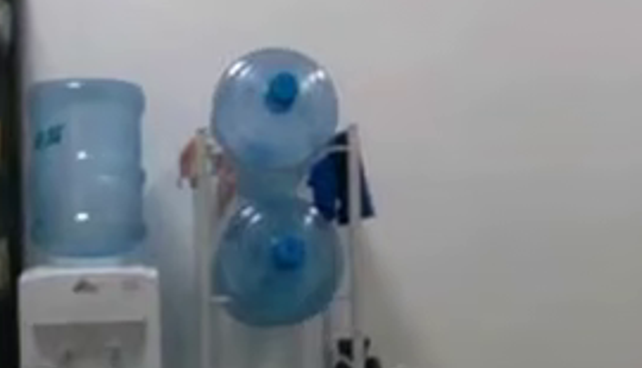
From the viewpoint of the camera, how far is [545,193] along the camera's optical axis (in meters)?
2.219

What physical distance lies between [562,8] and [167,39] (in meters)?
1.052

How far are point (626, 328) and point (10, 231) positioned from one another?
165.5 centimetres

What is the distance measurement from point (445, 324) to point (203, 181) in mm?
842

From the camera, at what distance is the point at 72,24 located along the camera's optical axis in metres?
1.954

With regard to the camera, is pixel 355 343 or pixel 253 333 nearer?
pixel 355 343

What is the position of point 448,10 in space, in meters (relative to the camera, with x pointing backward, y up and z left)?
(-2.163, 0.455, -0.320)

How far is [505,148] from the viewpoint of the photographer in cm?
219.5

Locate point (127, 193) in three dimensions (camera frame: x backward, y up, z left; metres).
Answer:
(-1.709, -0.021, 0.437)

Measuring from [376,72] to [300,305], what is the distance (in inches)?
30.38

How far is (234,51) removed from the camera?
2.044 meters

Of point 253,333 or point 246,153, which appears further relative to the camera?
point 253,333

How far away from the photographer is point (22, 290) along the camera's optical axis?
1538 millimetres

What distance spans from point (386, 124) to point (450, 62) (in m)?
0.236

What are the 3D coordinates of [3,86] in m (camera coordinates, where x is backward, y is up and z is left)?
(-1.869, 0.247, 0.798)

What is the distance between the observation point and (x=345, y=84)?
6.906 ft

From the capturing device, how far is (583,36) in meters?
2.241

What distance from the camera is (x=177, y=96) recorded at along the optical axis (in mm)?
2011

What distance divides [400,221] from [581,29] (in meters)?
0.705

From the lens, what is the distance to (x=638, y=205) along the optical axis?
89.54 inches
